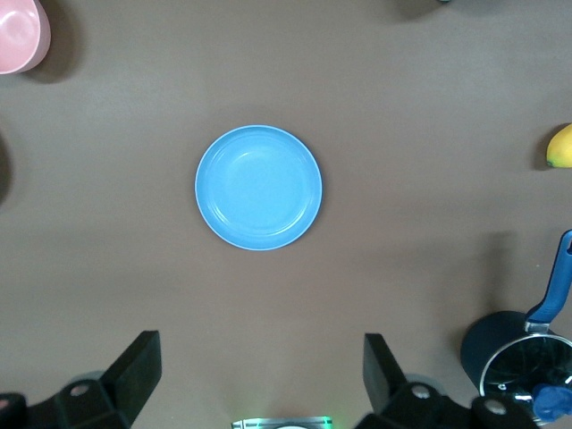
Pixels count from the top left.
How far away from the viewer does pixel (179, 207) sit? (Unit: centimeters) 57.0
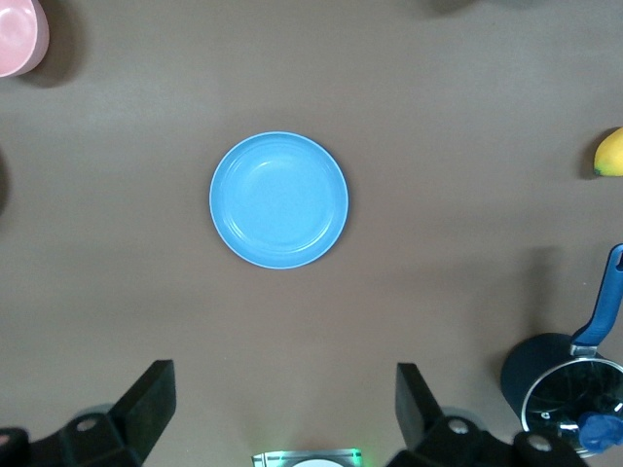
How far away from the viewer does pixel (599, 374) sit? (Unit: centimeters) 53.6
